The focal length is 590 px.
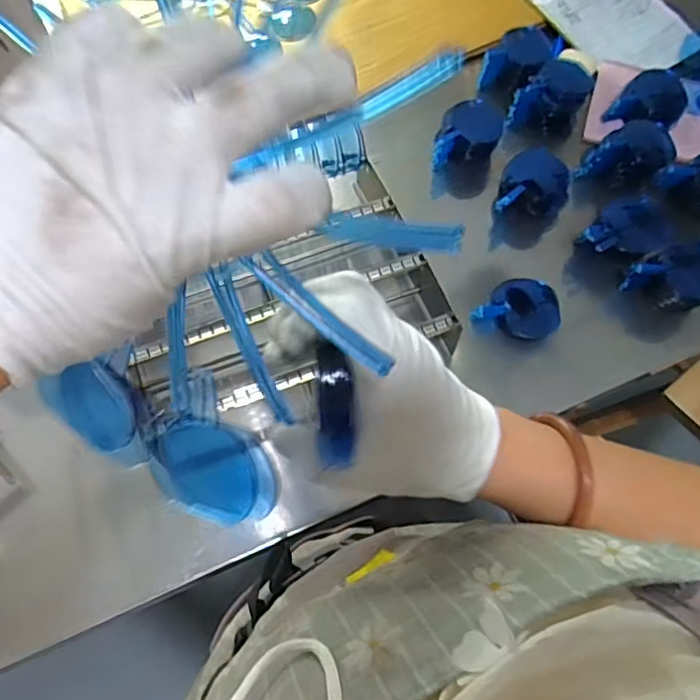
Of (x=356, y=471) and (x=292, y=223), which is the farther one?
(x=356, y=471)

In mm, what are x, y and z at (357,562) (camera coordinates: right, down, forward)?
(4, 131, 364)

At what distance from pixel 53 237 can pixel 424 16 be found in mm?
766

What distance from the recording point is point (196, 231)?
0.196 m

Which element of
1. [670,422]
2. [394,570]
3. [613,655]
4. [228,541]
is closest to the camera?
[613,655]

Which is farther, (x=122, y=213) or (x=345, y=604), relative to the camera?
(x=345, y=604)

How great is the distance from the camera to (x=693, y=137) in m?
0.750

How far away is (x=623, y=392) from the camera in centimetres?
85.7

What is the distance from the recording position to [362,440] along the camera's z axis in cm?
28.2

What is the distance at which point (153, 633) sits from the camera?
1.146 meters

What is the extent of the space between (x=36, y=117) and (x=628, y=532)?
0.372 metres

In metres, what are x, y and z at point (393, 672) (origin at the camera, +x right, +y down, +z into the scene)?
(0.016, 0.119, 0.217)

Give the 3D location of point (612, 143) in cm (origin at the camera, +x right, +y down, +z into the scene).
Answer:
(29.3, -23.1, 68.1)

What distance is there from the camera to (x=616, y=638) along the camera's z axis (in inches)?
8.31

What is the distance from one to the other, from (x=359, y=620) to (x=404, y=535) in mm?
134

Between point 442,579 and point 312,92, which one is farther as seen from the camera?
point 442,579

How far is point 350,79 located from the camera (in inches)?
8.23

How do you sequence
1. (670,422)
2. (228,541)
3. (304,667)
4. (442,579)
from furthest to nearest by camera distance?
(670,422), (228,541), (442,579), (304,667)

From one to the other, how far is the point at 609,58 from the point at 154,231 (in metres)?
0.812

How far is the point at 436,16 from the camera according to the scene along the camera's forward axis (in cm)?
82.1

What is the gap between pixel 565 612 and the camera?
0.712 feet

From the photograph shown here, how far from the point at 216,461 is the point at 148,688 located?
1.071 meters

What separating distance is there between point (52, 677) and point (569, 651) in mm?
1252
